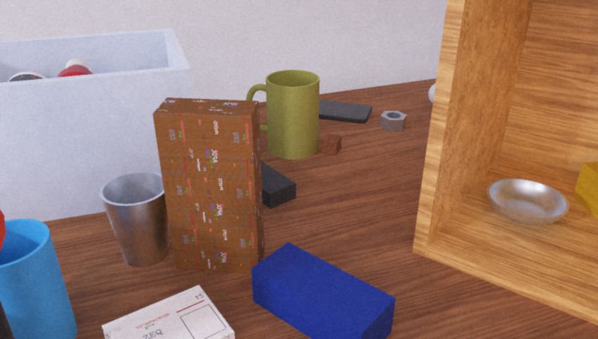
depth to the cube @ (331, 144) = 75.2 cm
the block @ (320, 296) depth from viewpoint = 43.8 cm
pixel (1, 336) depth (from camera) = 33.5 cm
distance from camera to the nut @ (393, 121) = 82.6 cm
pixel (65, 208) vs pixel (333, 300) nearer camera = pixel (333, 300)
